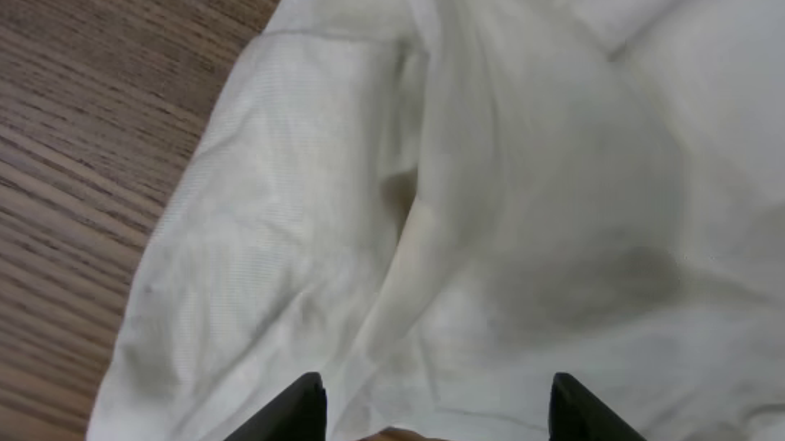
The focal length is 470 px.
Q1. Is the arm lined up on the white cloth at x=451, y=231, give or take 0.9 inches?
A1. yes

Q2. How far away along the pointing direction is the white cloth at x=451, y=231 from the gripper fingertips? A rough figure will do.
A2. The axial distance from the jaws to the white cloth at x=451, y=231 is 0.06 meters.

